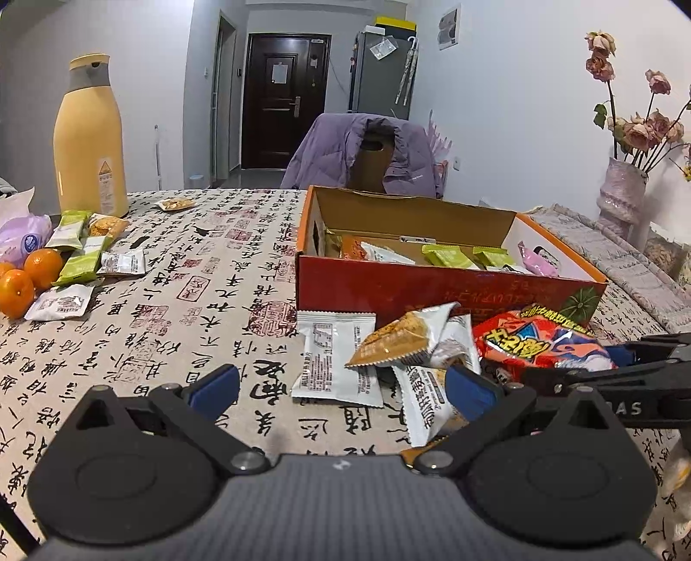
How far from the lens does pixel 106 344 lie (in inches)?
8.62

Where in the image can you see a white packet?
(333, 358)

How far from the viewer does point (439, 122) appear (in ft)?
6.738

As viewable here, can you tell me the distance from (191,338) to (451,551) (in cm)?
25.4

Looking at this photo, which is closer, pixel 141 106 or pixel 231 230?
pixel 231 230

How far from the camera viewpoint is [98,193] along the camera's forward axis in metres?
0.404

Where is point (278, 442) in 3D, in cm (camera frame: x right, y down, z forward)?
(-3.9, 9.3, 17.5)

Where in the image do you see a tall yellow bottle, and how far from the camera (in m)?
[89, 138], 0.355 m

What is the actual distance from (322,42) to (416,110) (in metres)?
2.352

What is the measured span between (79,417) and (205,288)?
26.0cm

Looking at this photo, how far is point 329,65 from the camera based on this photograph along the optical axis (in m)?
3.777

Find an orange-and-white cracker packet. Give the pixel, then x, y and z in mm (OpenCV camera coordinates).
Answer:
[402,341], at (40, 36, 212)

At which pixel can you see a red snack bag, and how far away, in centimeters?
[536,345], 20.3 centimeters

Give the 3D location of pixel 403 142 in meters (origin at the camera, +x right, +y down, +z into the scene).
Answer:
(0.224, -0.541, 1.104)

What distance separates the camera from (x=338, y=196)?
43.4 cm

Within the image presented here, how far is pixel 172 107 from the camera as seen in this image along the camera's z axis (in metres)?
2.064

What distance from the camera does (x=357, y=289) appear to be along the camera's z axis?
24.9 cm

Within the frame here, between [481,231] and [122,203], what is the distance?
611 millimetres

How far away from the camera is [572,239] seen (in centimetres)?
59.3

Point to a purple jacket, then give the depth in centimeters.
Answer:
(324, 149), 112.7 centimeters

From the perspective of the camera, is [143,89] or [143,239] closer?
[143,239]

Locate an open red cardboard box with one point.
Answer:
[432,294]

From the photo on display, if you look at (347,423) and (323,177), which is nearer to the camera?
(347,423)
